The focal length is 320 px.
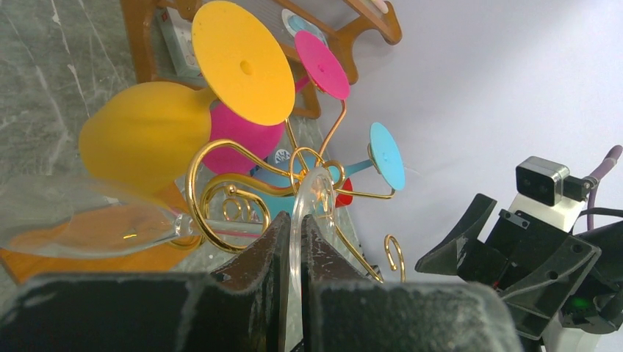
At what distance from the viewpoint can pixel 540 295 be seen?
285 mm

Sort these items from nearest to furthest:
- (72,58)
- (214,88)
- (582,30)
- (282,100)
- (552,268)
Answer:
(214,88) < (282,100) < (552,268) < (72,58) < (582,30)

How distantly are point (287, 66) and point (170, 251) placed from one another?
34.6 centimetres

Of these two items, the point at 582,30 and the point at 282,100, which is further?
the point at 582,30

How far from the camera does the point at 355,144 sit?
3.047 feet

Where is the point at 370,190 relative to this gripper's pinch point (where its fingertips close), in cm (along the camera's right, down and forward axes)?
(18.1, 1.8, 77.6)

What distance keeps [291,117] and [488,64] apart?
48.0 cm

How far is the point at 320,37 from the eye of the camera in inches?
28.52

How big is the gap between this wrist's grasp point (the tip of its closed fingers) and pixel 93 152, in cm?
19.4

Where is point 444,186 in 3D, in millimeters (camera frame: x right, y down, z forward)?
(344, 22, 816)

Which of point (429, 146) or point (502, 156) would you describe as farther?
point (429, 146)

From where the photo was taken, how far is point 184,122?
218 mm

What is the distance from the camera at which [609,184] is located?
630 mm

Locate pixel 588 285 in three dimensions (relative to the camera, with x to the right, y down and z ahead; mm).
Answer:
(323, 125, 365)

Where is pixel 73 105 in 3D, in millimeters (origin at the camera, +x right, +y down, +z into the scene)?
(-317, -97, 418)

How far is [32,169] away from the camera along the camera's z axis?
0.366m

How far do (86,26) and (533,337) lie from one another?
677 mm

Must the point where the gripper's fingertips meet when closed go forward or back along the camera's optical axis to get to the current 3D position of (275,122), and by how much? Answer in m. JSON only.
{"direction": "forward", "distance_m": 0.038}

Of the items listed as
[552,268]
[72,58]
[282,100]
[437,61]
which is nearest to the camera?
[282,100]

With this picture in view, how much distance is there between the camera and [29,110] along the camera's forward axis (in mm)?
379

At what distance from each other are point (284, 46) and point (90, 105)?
328 mm

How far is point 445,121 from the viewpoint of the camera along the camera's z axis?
788mm

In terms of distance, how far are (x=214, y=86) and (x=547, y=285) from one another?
323mm

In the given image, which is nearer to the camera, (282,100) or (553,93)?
(282,100)

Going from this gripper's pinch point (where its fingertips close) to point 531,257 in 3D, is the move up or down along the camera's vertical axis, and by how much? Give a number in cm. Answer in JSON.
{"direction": "down", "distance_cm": 6.3}

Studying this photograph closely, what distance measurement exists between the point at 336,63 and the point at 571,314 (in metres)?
0.412

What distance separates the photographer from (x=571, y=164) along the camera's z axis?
670 mm
